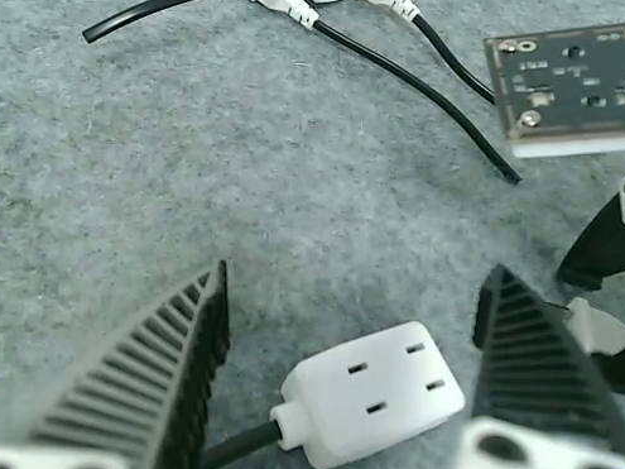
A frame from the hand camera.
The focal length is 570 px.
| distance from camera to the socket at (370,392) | 167 mm |
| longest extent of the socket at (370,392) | 56 mm |
